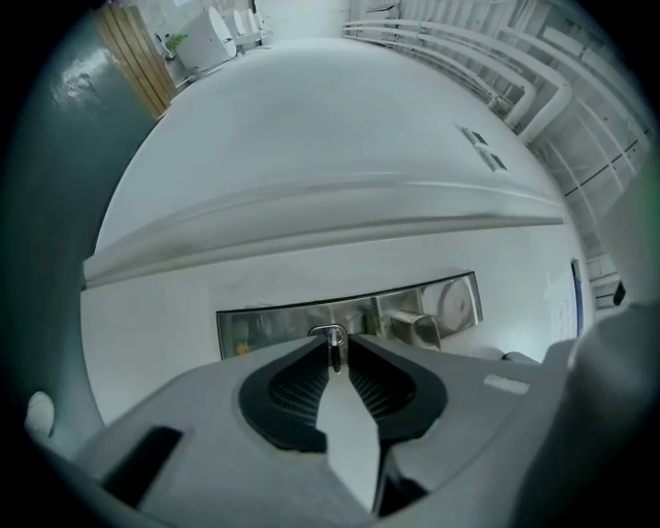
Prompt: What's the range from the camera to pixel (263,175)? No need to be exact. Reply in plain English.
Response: I'd estimate 0.22 m.

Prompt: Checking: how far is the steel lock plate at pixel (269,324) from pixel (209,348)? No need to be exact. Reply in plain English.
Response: My estimate is 0.09 m.

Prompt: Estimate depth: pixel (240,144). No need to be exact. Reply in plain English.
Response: It's roughly 0.24 m from the lens.

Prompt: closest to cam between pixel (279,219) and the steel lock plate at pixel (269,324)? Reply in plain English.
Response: The steel lock plate at pixel (269,324).

